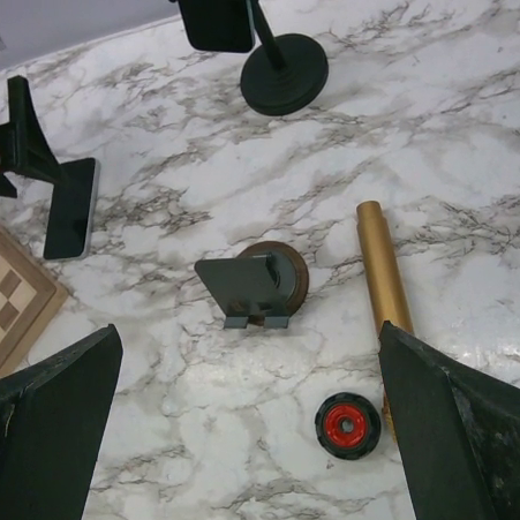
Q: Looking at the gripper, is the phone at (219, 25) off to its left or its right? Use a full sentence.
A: Relative to the end effector, the phone at (219, 25) falls on the left.
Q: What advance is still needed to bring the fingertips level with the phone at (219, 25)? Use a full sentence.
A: Along the tool axis, the phone at (219, 25) sits beyond the tool tip by 37.9 centimetres.
